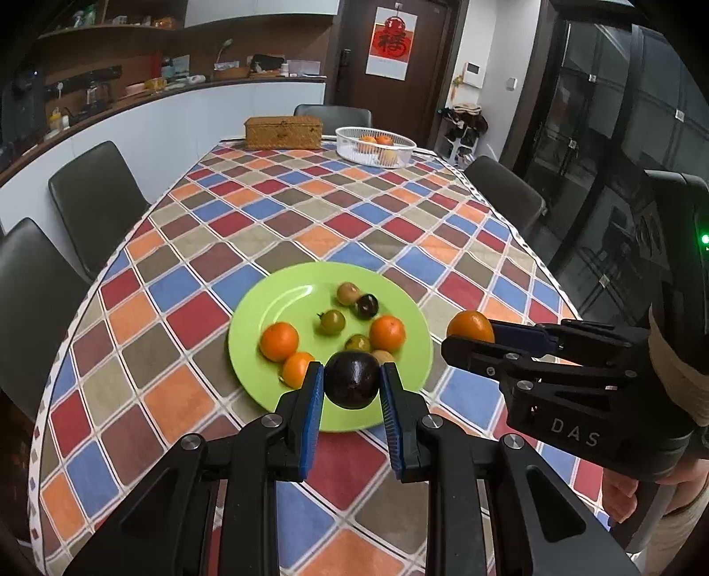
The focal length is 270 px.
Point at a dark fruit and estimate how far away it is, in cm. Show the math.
Pixel: (352, 380)
Endpoints: (352, 350), (352, 410)
Span in the image = 410 − 350 = 60 px
Real span ≈ 2.6 cm
Depth = focal length × real span / span in the image = 270 × 2.6 / 60 = 11.7 cm
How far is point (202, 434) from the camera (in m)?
0.206
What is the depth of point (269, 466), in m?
0.063
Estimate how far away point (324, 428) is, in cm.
21.4
